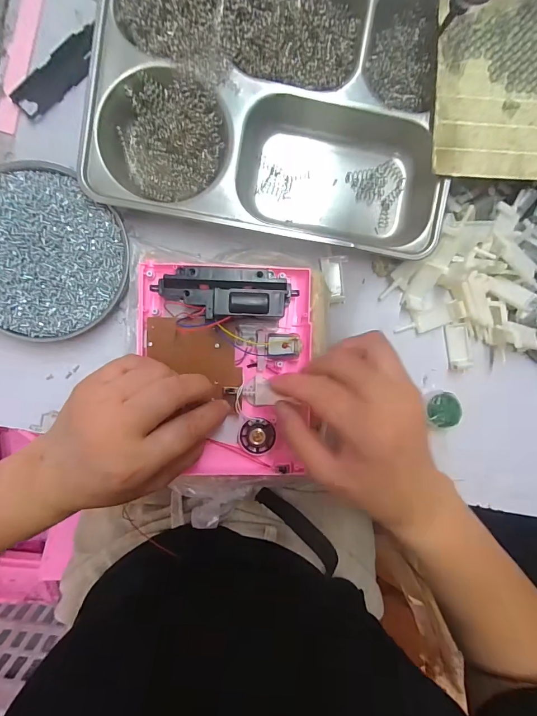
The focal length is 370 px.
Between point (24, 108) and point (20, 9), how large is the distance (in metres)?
0.077

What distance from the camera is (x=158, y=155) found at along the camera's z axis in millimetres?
296

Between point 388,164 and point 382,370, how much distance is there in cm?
19.9

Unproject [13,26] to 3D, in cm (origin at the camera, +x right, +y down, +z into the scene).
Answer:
(-20.2, -26.4, 29.7)

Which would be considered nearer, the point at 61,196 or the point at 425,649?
the point at 61,196

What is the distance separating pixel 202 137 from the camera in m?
0.291

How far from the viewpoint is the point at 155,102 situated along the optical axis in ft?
0.938

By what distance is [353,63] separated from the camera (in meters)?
0.290

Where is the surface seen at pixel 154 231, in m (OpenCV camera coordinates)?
(-0.098, -0.108, 0.320)

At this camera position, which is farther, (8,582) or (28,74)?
(8,582)

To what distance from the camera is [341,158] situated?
32.4cm

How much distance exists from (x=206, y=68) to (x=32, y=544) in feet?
2.945

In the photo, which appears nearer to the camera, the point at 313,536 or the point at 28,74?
the point at 28,74

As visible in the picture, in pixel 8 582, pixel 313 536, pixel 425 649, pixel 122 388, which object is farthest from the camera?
pixel 8 582

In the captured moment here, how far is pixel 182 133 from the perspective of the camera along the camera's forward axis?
0.291 metres

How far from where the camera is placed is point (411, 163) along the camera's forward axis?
0.322 meters

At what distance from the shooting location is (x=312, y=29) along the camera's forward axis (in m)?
0.284

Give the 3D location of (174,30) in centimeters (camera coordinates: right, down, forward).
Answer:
(-6.8, -23.9, 27.3)

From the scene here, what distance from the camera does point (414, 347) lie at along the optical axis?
341 mm

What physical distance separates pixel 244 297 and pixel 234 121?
0.139 m

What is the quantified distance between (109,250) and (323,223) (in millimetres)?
179

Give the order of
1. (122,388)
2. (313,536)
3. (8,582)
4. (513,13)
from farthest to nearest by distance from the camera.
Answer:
(8,582)
(313,536)
(513,13)
(122,388)

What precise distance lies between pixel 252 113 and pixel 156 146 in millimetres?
79
